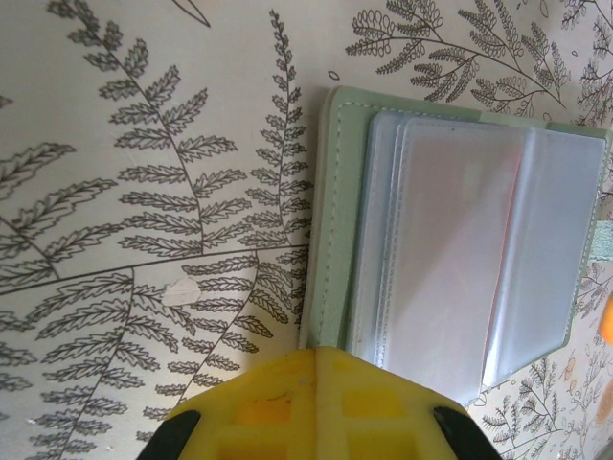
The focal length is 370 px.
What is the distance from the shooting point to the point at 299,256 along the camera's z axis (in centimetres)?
8.9

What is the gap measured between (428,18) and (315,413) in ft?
0.318

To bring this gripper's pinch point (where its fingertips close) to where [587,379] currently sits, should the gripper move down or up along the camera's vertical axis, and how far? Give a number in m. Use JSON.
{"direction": "down", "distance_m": 0.063}

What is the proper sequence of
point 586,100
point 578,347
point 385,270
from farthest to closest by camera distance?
point 578,347 > point 586,100 > point 385,270

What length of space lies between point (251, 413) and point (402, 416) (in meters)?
0.029

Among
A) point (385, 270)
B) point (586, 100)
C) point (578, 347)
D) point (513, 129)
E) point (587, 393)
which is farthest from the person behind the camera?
point (587, 393)

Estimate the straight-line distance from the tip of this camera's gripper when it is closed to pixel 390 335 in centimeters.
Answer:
2.3

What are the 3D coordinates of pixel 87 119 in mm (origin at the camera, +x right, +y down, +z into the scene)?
(-36, -18, 60)

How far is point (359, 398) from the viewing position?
7.2 centimetres

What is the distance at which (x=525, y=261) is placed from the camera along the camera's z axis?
141 millimetres

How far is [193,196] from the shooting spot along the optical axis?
0.072m

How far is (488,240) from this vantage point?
0.396ft

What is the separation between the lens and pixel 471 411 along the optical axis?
0.157m

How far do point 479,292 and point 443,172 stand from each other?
4.9cm

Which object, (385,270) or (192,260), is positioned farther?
(385,270)

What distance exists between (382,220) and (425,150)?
2.1cm

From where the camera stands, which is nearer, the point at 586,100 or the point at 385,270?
the point at 385,270

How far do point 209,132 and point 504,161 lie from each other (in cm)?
9.2

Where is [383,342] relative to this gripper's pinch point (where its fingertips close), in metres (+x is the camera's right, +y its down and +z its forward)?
(0.018, -0.004, 0.009)

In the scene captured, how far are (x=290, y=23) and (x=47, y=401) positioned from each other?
0.084 metres

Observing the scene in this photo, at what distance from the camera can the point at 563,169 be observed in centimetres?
14.2

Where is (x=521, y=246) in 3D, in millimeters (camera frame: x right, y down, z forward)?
(78, 6, 136)

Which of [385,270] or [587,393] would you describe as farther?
[587,393]

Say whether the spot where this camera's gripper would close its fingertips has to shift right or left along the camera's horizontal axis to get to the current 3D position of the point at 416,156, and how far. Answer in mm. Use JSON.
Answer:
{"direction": "right", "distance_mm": 25}

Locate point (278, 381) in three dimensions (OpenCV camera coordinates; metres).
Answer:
(-0.006, 0.030, 0.074)

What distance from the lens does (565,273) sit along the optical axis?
0.542ft

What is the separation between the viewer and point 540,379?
0.193 m
